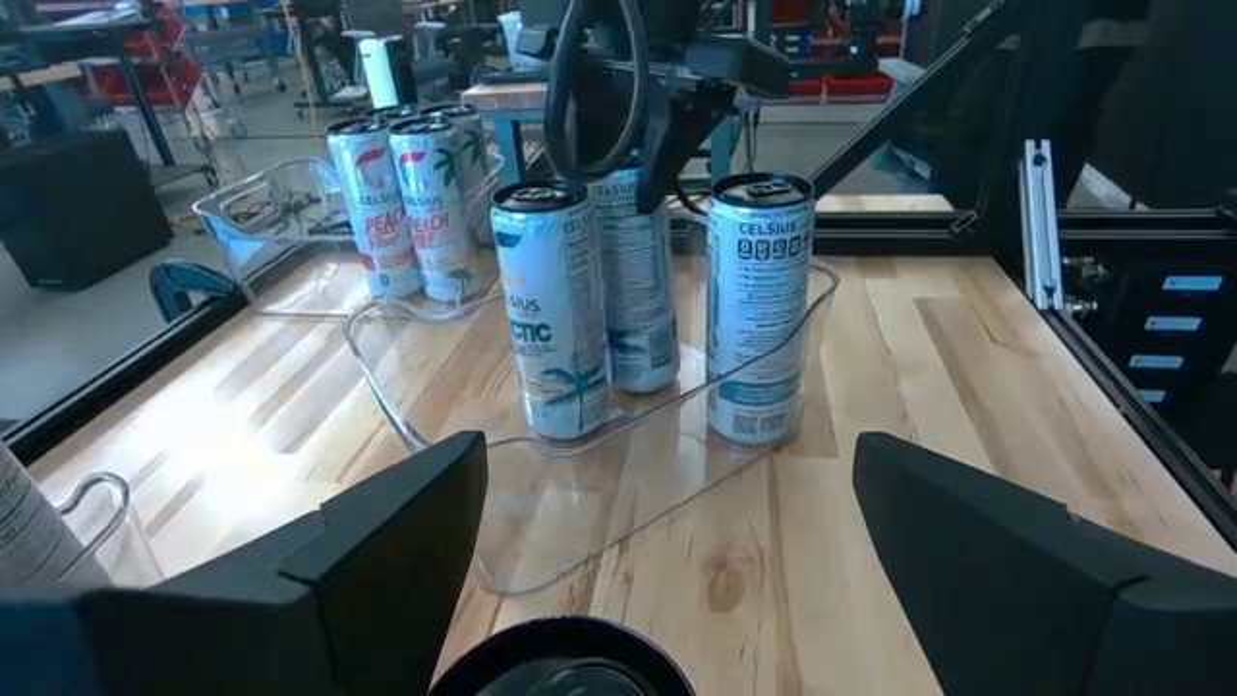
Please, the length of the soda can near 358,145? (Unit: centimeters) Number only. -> 16
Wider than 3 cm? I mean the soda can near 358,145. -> Yes
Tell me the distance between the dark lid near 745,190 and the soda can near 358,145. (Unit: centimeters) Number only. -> 36
